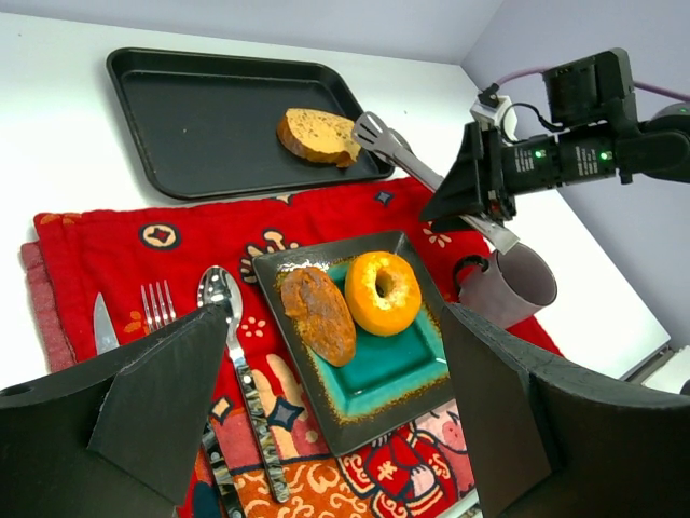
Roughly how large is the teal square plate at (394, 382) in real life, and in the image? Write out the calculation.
True size ≈ 20.3 cm
Opposite edges: (330, 243), (406, 422)
Size in pixels = √((406 - 330)² + (422 - 243)²) = 194 px
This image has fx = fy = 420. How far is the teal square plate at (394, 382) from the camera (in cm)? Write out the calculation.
Distance = focal length · true size / size in pixels = 420 · 20.3 / 194 = 43.9 cm
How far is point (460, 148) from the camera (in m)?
0.468
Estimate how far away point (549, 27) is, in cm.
79.7
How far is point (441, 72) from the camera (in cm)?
89.2
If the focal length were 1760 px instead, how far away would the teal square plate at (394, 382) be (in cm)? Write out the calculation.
Distance = focal length · true size / size in pixels = 1760 · 20.3 / 194 = 184.2 cm
